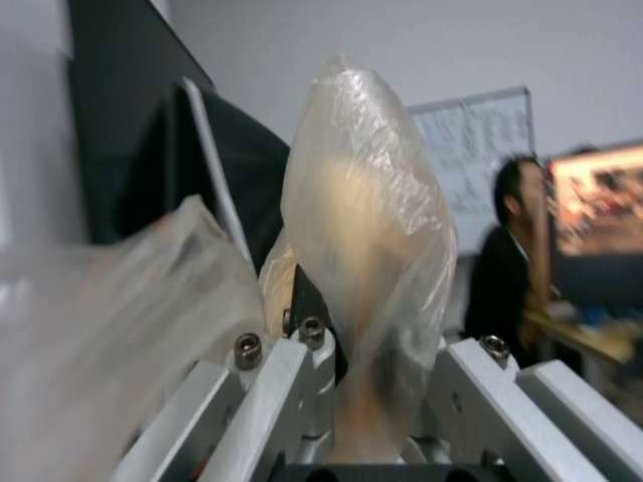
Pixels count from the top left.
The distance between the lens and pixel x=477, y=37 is 2.29 metres.
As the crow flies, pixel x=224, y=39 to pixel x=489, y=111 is 2.02 metres.
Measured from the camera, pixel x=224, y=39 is 2.48 metres away.
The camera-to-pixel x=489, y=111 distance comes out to 2.30 metres.
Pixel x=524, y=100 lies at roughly 2.26 metres from the camera.
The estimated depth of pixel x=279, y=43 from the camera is 2.43 metres.
